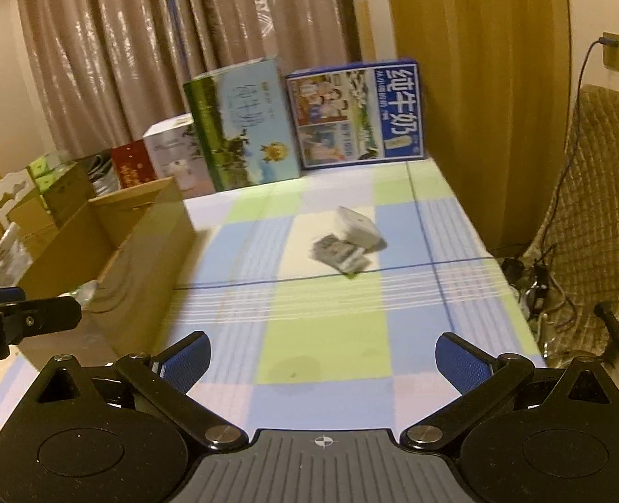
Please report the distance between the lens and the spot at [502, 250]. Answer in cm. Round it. 99
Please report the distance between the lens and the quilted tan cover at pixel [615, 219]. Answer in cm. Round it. 53
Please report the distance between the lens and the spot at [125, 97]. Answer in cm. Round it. 147
